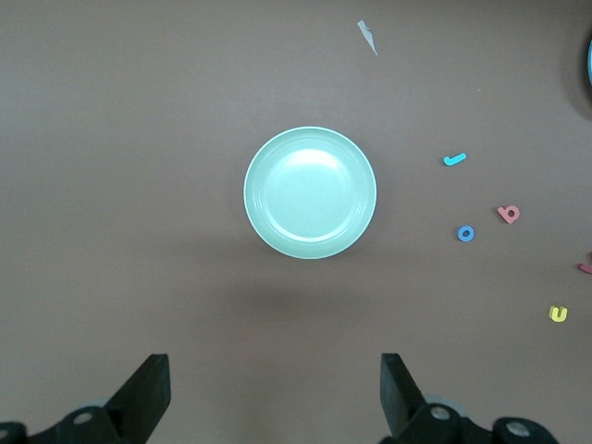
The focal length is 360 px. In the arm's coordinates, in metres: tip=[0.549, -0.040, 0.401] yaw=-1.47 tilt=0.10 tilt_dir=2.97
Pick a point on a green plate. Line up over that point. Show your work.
Green plate: at (310, 191)
Going straight down, the gripper lands at: (298, 218)
Offset right in the picture: about 0.018 m
Offset up in the picture: about 0.043 m
Picture right, in the arm's axes = (cos(yaw), sin(yaw)) = (cos(-1.47), sin(-1.47)) = (0.101, -0.995)
Picture up, in the arm's axes = (-sin(yaw), cos(yaw)) = (0.995, 0.101)
Move = offset right * picture right + offset up * picture up = 0.018 * (0.101, -0.995) + 0.043 * (0.995, 0.101) = (0.045, -0.014) m
Target = tip + move = (0.549, -0.040) + (0.045, -0.014) = (0.594, -0.054) m
Length of the move = sqrt(0.045^2 + (-0.014)^2) = 0.047 m
Already lined up (within 0.02 m)? 0.047 >= 0.02, so no
